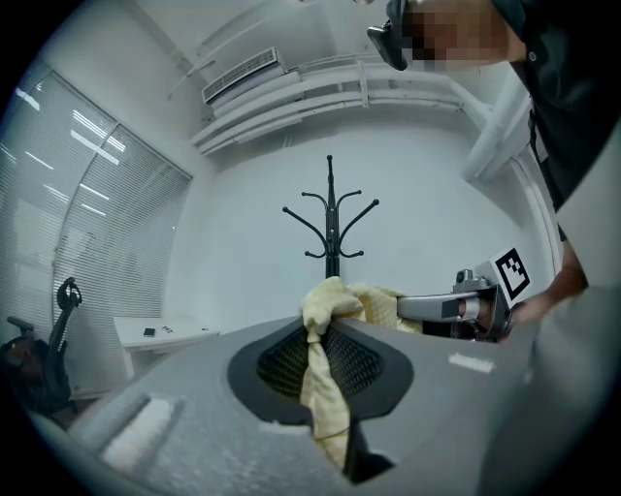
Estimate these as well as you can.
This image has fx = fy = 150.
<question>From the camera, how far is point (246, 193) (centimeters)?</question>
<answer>142.2 cm</answer>
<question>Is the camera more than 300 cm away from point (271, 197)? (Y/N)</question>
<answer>N</answer>
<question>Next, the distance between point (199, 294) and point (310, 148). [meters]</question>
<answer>1.896 m</answer>
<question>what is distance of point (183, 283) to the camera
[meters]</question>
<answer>1.276 m</answer>
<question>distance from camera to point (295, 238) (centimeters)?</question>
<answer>109.4 cm</answer>
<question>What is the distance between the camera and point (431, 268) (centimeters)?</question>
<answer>75.3 cm</answer>
